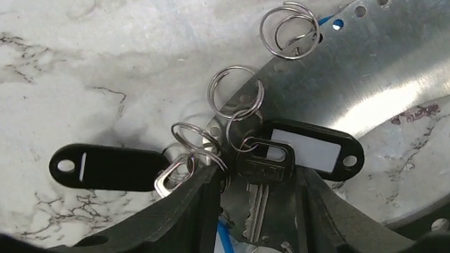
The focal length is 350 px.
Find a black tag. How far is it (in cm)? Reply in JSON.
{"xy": [79, 165], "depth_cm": 15.4}
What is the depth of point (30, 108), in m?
0.16
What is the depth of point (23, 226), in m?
0.17
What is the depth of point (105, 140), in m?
0.16
